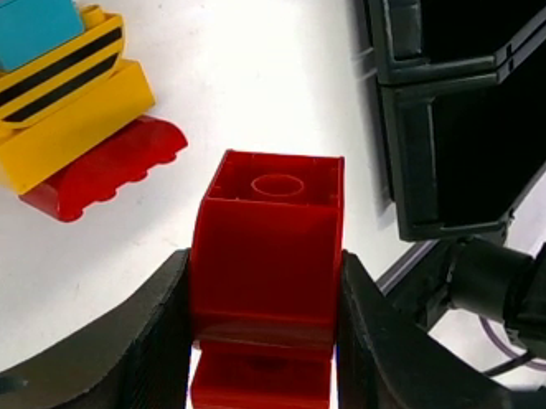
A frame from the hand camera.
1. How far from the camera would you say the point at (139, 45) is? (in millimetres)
around 275 millimetres
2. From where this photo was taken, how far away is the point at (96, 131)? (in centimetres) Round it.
around 23 centimetres
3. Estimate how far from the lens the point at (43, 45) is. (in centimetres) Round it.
around 21 centimetres
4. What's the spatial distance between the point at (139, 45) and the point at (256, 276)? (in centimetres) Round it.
around 17 centimetres
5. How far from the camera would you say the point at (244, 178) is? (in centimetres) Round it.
around 16 centimetres
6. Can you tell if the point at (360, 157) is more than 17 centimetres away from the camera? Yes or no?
yes
